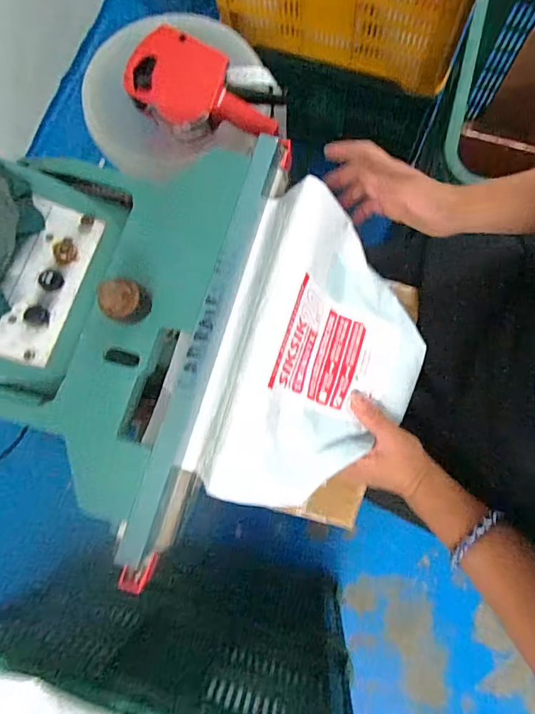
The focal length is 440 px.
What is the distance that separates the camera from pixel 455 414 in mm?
441

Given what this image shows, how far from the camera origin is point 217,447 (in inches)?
12.79

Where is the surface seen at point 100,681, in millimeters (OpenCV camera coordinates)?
(-167, 333, 521)

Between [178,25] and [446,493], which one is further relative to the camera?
[178,25]

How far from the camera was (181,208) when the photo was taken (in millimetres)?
378

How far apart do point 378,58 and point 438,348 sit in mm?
670

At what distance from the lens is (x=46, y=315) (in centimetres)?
38.4

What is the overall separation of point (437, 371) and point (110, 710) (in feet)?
1.502

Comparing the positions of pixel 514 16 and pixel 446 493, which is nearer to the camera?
pixel 446 493

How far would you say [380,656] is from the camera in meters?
0.971

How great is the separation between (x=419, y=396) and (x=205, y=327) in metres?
0.244

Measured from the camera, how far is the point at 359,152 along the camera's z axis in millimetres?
416

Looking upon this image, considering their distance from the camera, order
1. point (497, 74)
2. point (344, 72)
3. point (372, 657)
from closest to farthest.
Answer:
point (497, 74) < point (344, 72) < point (372, 657)

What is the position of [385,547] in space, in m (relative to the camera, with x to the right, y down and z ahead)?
(0.280, 0.430, 1.022)

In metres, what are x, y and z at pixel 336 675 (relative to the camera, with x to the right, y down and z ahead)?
(0.103, 0.433, 0.640)

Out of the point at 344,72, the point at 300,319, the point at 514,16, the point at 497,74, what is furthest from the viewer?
the point at 344,72

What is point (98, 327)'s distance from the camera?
366 millimetres

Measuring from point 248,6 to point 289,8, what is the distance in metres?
0.086

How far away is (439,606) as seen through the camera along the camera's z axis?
98.8 centimetres

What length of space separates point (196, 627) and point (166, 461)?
0.427 m

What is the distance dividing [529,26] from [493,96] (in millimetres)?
148

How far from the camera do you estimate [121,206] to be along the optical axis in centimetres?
40.9

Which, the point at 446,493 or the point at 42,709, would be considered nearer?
the point at 446,493
